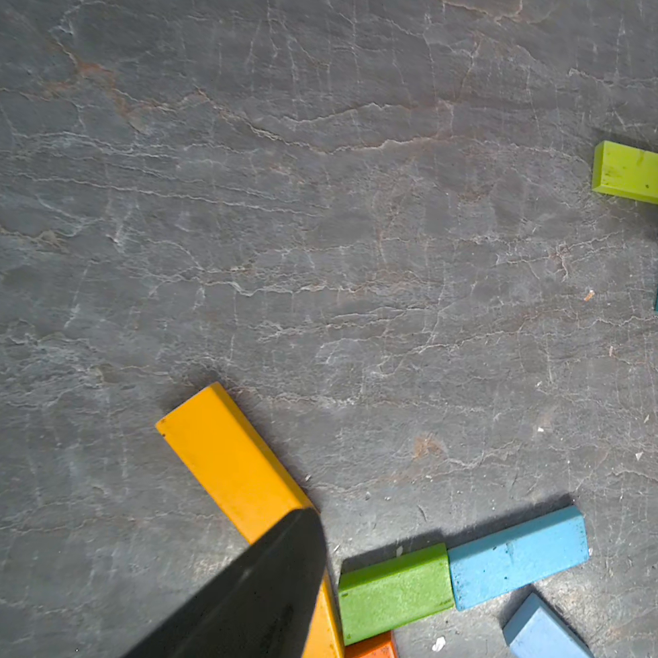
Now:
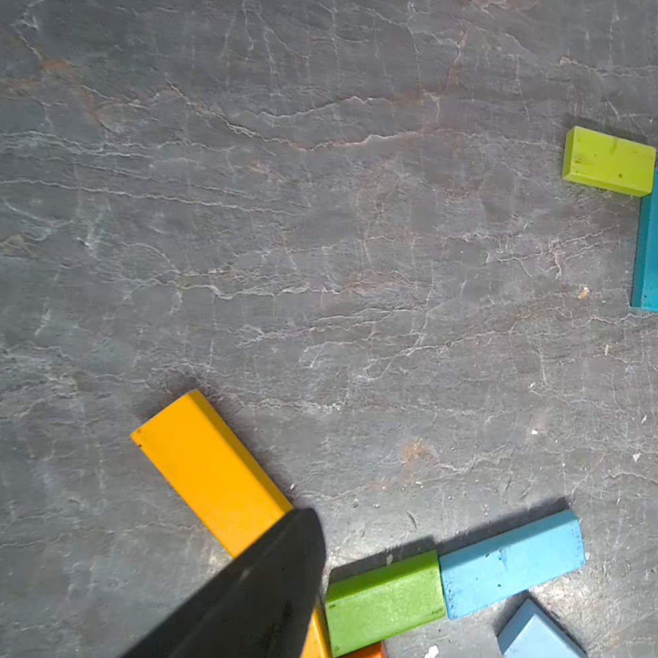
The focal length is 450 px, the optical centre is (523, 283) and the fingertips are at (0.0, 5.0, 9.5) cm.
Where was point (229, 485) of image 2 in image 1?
[247, 475]
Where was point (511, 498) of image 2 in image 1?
[518, 493]
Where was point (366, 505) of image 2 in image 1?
[378, 498]
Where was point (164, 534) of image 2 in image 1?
[184, 522]
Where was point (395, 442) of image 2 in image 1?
[406, 436]
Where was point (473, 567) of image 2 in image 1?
[481, 560]
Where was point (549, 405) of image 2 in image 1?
[555, 404]
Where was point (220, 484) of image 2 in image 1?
[239, 474]
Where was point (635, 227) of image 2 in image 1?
[640, 233]
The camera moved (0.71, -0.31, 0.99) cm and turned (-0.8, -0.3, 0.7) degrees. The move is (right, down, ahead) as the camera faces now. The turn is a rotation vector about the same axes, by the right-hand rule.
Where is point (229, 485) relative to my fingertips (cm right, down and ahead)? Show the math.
Match in image 1: (247, 475)
Lens distortion: small
Without the rotation = (247, 475) rotated by (0.8, 0.3, -0.7) degrees = (254, 470)
Parallax in x = 254 − 229 = 25 px
Pixels from centre = 254 − 523 = -269 px
Depth = (focal length × move right − pixels from centre × move ahead) / parallax = (450 × 0.71 − (-269) × 0.99) / 25 = (319.5 − (-266.31)) / 25 = 585.81 / 25 = 23.4 cm
Right of the camera ≈ -15.3 cm
Down from the camera ≈ 9.8 cm
From the fingertips = (right, down, depth) − fingertips = (-15.3, 9.8, 23.4) − (0.0, 5.0, 9.5) = (-15.3, 4.8, 13.9) cm
Between the fingers? no
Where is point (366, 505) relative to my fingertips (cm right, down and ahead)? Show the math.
Match in image 1: (378, 498)
Lens distortion: small
Without the rotation = (378, 498) rotated by (0.8, 0.3, -0.7) degrees = (384, 492)
Parallax in x = 384 − 366 = 18 px
Pixels from centre = 384 − 523 = -139 px
Depth = (focal length × move right − pixels from centre × move ahead) / parallax = (450 × 0.71 − (-139) × 0.99) / 18 = (319.5 − (-137.61)) / 18 = 457.11 / 18 = 25.4 cm
Right of the camera ≈ -8.8 cm
Down from the camera ≈ 11.8 cm
From the fingertips = (right, down, depth) − fingertips = (-8.8, 11.8, 25.4) − (0.0, 5.0, 9.5) = (-8.8, 6.8, 15.9) cm
Between the fingers? no
